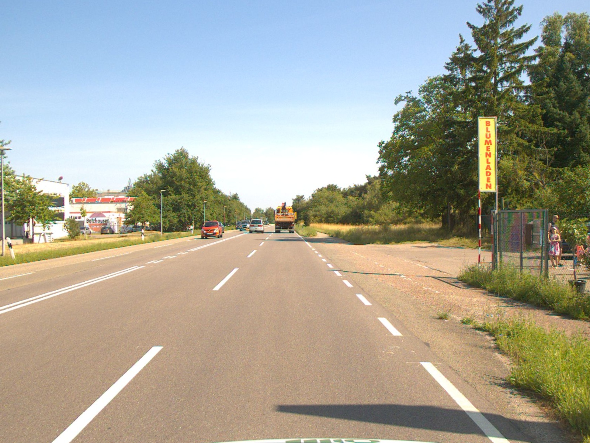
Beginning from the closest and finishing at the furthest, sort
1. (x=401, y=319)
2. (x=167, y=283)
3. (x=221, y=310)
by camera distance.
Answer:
(x=401, y=319) < (x=221, y=310) < (x=167, y=283)

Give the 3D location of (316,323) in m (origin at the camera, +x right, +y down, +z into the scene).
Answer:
(0.32, 1.44, 8.86)

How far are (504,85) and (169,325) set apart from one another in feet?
131

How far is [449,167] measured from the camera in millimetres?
40784

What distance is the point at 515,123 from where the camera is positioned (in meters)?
37.4

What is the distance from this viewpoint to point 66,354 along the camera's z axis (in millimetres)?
6882

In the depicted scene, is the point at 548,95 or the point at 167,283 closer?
the point at 167,283

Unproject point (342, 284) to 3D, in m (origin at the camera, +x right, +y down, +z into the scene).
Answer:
(1.16, 1.44, 14.45)

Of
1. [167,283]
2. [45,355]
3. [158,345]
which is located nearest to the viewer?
[45,355]

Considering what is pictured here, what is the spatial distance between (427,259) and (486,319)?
655 inches

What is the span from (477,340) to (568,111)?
43.4 metres

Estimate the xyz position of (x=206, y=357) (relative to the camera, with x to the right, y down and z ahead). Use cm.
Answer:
(-100, 146, 675)

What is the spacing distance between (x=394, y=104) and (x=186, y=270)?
30.1 meters

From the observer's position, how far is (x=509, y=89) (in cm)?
4213

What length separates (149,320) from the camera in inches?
355

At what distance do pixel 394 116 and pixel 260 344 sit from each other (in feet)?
134

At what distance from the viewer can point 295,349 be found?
23.5 feet

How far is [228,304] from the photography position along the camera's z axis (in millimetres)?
10971

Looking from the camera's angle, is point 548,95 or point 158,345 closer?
point 158,345

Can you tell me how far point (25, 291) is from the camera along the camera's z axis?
13.1m

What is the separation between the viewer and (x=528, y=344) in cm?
711

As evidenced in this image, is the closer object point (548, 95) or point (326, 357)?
point (326, 357)

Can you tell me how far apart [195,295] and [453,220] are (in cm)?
4017
